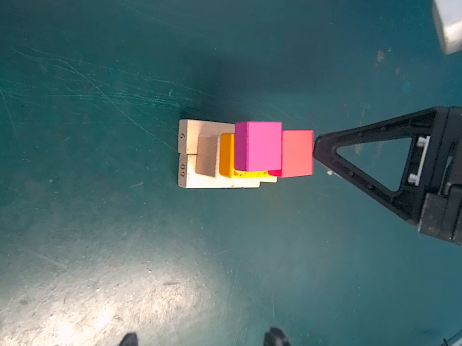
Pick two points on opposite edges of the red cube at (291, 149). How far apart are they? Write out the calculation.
Actual size ≈ 3.0 cm
Edge pixels: (291, 176), (292, 131)
Size in pixels = √((292 - 291)² + (176 - 131)²) = 45 px
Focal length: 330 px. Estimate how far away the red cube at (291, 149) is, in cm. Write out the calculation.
Depth = focal length × actual size / size in pixels = 330 × 3.0 / 45 = 22.0 cm
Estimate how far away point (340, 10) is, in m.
0.351
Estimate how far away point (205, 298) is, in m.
0.285
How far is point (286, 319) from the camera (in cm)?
34.1
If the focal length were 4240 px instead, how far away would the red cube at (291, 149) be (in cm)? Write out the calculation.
Depth = focal length × actual size / size in pixels = 4240 × 3.0 / 45 = 282.7 cm
